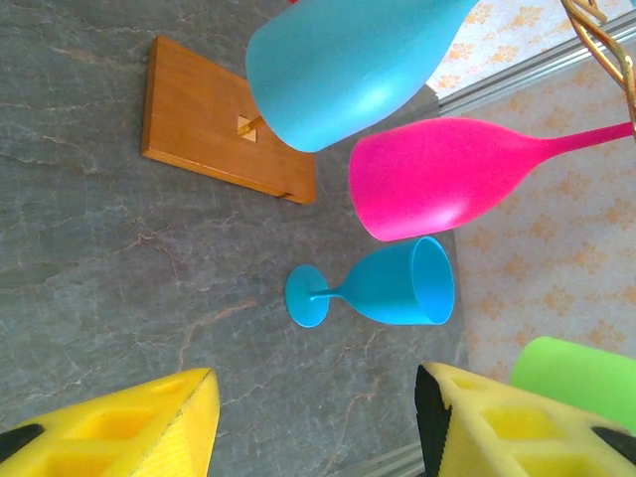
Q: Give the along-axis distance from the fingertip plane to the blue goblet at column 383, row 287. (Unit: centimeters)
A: 23.5cm
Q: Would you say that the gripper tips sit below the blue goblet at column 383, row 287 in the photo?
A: Yes
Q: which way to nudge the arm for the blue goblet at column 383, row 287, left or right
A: Right
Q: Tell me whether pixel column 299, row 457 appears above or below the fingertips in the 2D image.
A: Below
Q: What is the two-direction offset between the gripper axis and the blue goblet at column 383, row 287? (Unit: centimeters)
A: 5.9cm right and 12.4cm down
